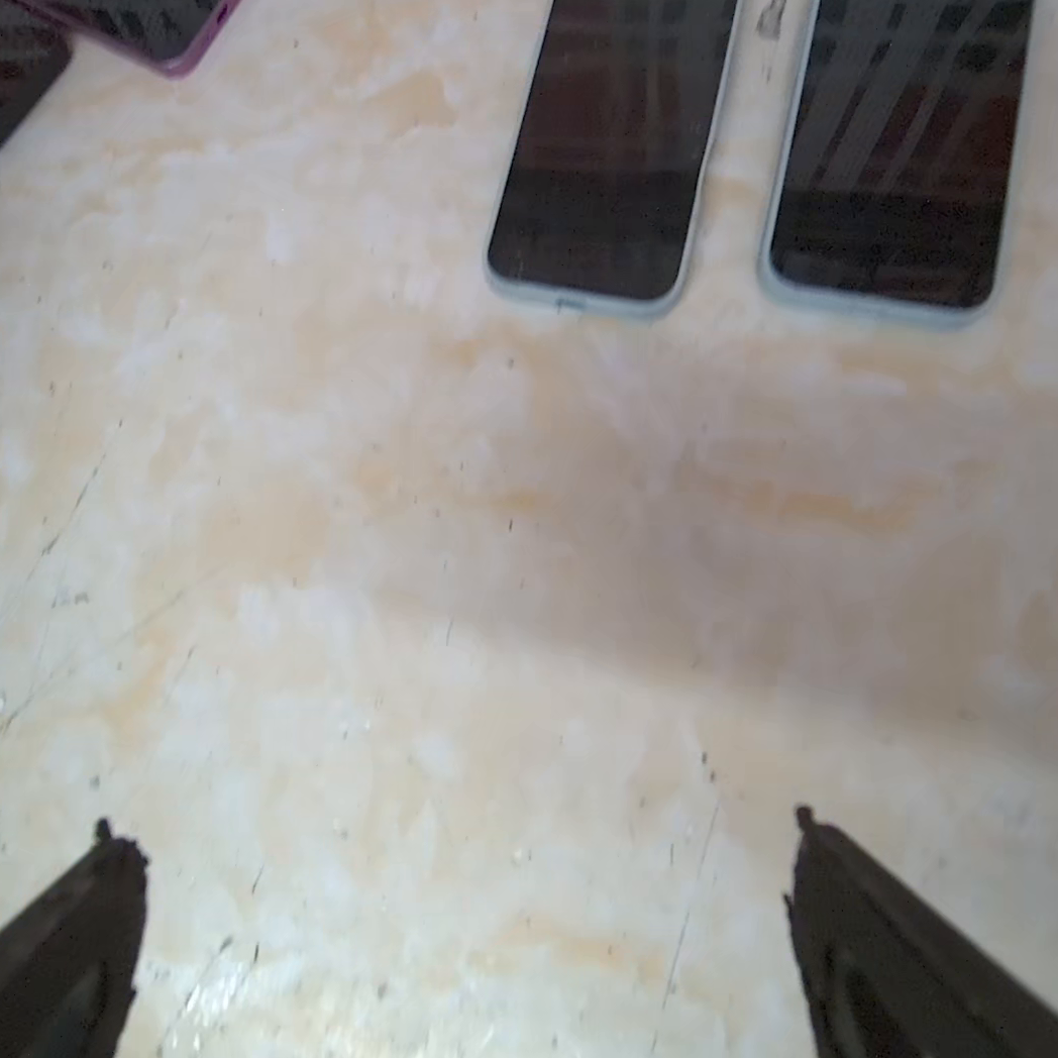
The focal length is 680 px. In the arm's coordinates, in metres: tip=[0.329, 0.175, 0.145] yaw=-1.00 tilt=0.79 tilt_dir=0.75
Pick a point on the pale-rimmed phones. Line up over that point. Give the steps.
Pale-rimmed phones: at (618, 120)
Where the gripper would land: (532, 799)
Error right in the image ≈ 0.044 m
Error up in the image ≈ 0.225 m
Image right, in the arm's axes = (cos(yaw), sin(yaw)) = (cos(-1.00), sin(-1.00)) = (0.540, -0.841)
Image up, in the arm's axes = (-sin(yaw), cos(yaw)) = (0.841, 0.540)
Move = error right × image right + error up × image up = 0.044 × (0.540, -0.841) + 0.225 × (0.841, 0.540) = (0.213, 0.084) m
Target = tip + move = (0.329, 0.175) + (0.213, 0.084) = (0.542, 0.259) m
Length of the move = √(0.213² + 0.084²) = 0.229 m
Lined up already (within 0.02 m)? 0.229 ≥ 0.02, so no
